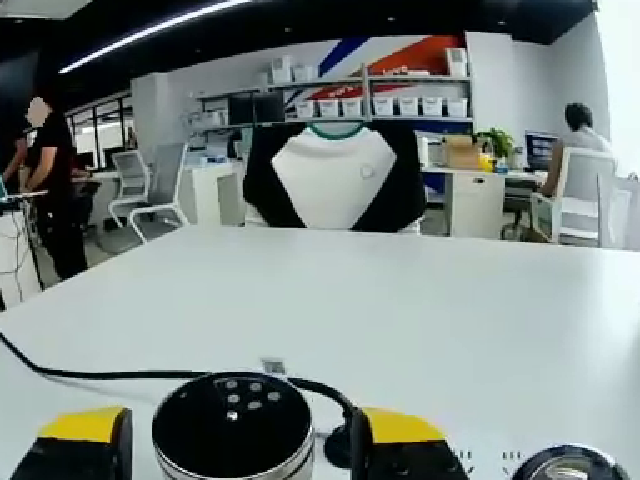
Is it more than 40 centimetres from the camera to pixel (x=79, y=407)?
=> No.
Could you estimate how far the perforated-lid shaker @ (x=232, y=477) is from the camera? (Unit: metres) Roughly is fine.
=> 0.08 metres.
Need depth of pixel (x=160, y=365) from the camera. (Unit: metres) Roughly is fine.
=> 0.30 metres.
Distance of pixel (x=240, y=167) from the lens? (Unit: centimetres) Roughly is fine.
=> 367 centimetres.
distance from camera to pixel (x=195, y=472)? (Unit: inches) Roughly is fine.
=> 3 inches.
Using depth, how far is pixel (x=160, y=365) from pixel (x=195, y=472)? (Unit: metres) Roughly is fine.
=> 0.26 metres.
